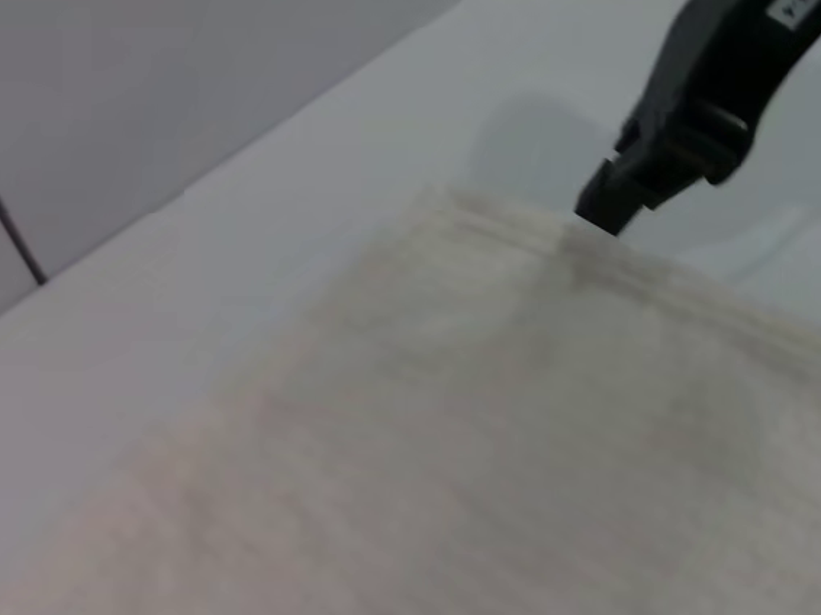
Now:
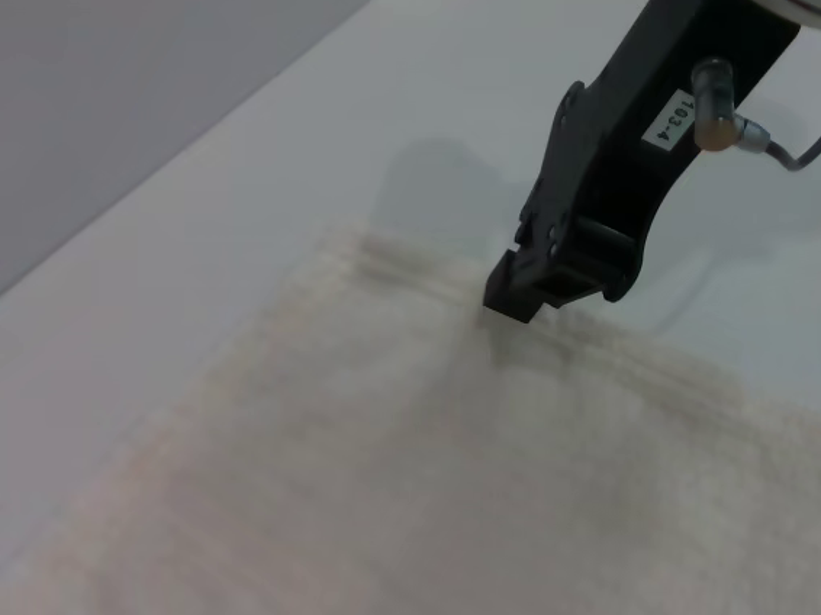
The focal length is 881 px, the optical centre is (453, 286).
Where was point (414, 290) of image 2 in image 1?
[502, 241]
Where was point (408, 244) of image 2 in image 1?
[496, 198]
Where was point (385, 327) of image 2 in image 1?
[472, 274]
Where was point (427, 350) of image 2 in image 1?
[515, 297]
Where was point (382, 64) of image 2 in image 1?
[472, 35]
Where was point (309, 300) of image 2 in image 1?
[395, 247]
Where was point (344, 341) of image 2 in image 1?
[430, 286]
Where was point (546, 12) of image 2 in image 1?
out of view
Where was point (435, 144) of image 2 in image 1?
[525, 108]
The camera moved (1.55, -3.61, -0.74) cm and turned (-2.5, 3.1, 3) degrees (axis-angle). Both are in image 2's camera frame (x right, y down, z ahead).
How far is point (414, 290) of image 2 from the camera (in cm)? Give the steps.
Match in image 1: (502, 241)
Lens distortion: small
With the camera's turn undone = (502, 241) rotated by (2.5, -3.1, -3) degrees = (451, 201)
Disparity in y = 201 - 290 = -89 px
Pixels from centre = 201 - 286 = -85 px
Depth = (focal length × move down - pixels from centre × move ahead) / disparity = (881 × (-3.61) - (-85) × (-0.74)) / (-89) = (-3180.41 - 62.9) / (-89) = -3243.31 / (-89) = 36.4 cm
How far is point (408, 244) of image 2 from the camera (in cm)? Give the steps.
Match in image 1: (496, 198)
Lens distortion: small
With the camera's turn undone = (496, 198) rotated by (2.5, -3.1, -3) degrees = (443, 158)
Disparity in y = 158 - 244 = -86 px
Pixels from centre = 158 - 286 = -128 px
Depth = (focal length × move down - pixels from centre × move ahead) / disparity = (881 × (-3.61) - (-128) × (-0.74)) / (-86) = (-3180.41 - 94.72) / (-86) = -3275.13 / (-86) = 38.1 cm
